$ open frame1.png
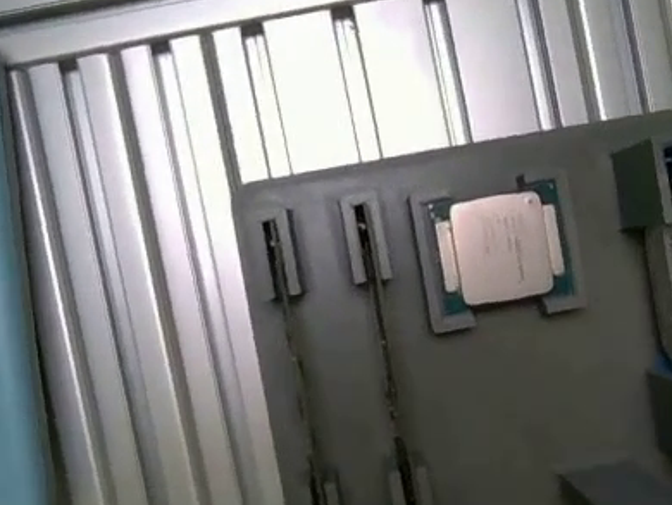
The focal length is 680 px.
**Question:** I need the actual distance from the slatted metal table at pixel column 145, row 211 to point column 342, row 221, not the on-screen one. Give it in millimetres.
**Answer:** Going straight from the slatted metal table at pixel column 145, row 211 to point column 342, row 221 covers 86 mm.

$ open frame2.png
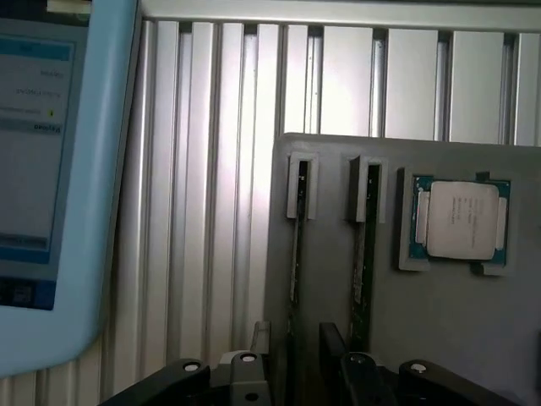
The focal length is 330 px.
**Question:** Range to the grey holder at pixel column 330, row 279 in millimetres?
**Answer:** The grey holder at pixel column 330, row 279 has a depth from the camera of 195 mm.

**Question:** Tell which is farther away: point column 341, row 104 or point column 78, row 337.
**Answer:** When point column 341, row 104 and point column 78, row 337 are compared by camera distance, the farther is point column 341, row 104.

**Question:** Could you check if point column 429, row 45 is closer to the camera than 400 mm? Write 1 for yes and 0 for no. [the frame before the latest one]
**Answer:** 1

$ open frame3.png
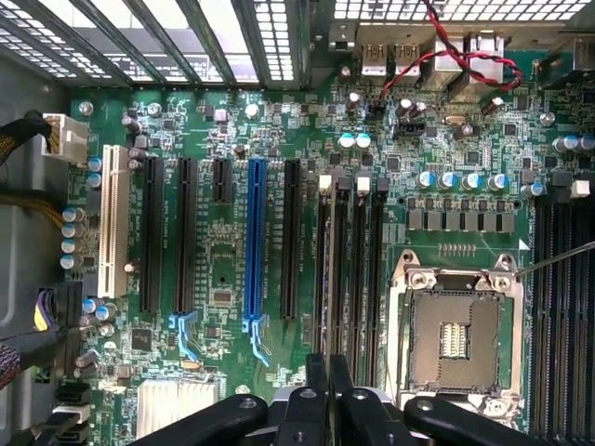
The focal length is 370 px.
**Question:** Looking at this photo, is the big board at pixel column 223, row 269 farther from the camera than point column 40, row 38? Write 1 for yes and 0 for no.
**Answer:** 1

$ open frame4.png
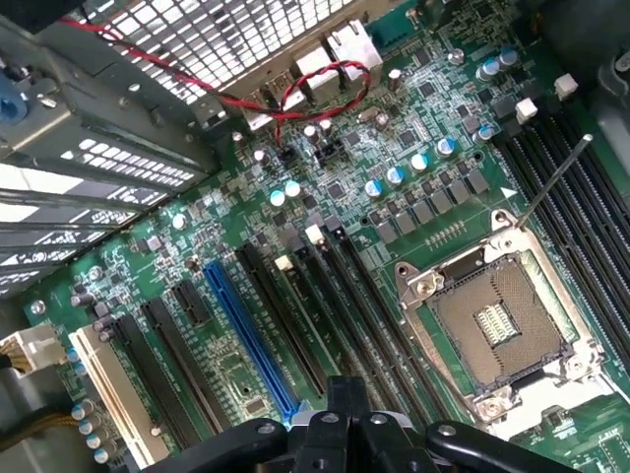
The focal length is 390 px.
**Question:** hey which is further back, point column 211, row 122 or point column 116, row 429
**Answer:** Of point column 211, row 122 and point column 116, row 429, the one sitting further away is point column 116, row 429.

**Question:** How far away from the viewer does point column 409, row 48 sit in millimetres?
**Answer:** The z-distance from the camera to point column 409, row 48 is 202 mm.

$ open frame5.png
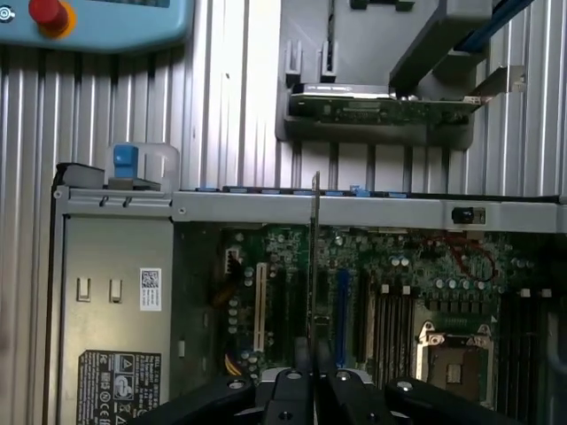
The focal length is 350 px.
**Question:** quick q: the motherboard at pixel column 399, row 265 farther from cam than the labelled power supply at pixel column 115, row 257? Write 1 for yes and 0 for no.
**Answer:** 1

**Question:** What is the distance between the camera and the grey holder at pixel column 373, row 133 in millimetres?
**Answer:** Relative to the camera, the grey holder at pixel column 373, row 133 sits at a depth of 368 mm.

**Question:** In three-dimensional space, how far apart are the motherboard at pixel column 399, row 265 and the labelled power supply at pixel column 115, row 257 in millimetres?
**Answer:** The segment joining the motherboard at pixel column 399, row 265 and the labelled power supply at pixel column 115, row 257 has a length of 263 mm.

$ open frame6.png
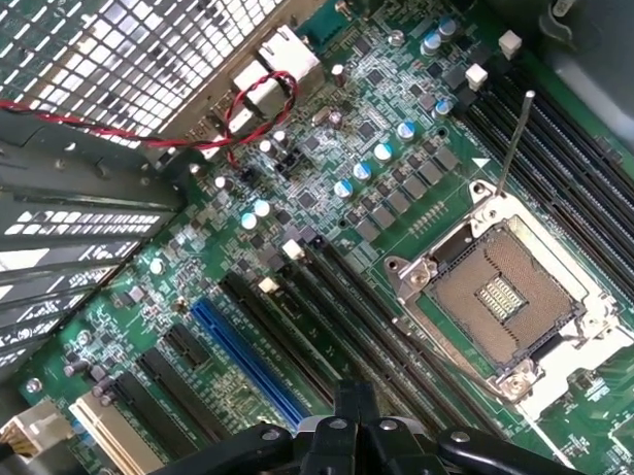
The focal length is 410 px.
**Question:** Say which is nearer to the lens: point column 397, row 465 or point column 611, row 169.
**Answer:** Point column 397, row 465 and point column 611, row 169 differ in depth, and the closer of them is point column 397, row 465.

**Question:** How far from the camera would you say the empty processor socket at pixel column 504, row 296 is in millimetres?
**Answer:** The empty processor socket at pixel column 504, row 296 has a depth from the camera of 199 mm.

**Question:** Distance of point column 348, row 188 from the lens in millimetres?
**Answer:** The range from the camera to point column 348, row 188 is 199 mm.

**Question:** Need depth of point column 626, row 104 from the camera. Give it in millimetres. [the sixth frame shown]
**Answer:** Relative to the camera, point column 626, row 104 sits at a depth of 177 mm.

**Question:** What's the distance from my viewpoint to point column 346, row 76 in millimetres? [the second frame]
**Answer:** The image puts point column 346, row 76 at a depth of 203 mm.

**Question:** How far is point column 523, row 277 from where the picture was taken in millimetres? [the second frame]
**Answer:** Point column 523, row 277 has a depth from the camera of 193 mm.

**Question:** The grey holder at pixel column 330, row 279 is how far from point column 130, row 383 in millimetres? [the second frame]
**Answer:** A straight line from point column 130, row 383 to the grey holder at pixel column 330, row 279 would be 139 mm long.

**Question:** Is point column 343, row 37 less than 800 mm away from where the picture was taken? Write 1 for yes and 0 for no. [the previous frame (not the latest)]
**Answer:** 1

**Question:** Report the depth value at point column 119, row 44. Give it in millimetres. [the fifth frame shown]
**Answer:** The estimated depth of point column 119, row 44 from the camera is 337 mm.

